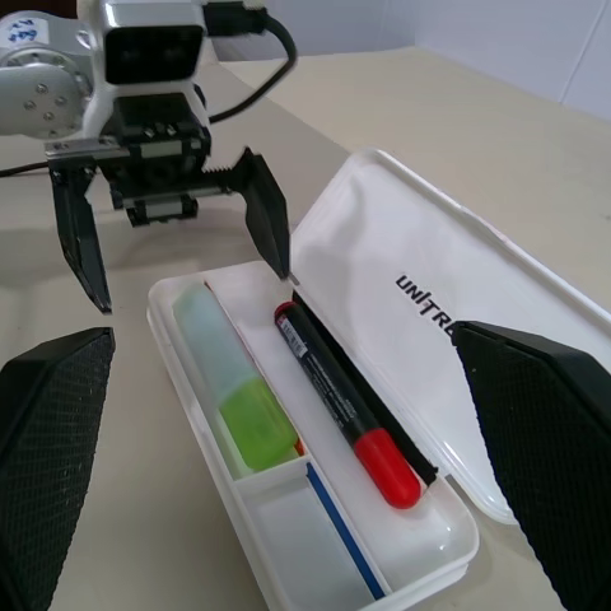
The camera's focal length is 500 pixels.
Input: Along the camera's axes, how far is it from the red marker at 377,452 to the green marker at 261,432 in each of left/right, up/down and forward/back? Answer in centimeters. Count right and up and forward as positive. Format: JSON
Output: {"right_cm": -5.2, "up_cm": 0.6, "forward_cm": 1.4}
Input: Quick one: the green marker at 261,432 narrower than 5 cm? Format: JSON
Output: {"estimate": true}
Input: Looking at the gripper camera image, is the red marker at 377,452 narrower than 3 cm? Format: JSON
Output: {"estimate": true}
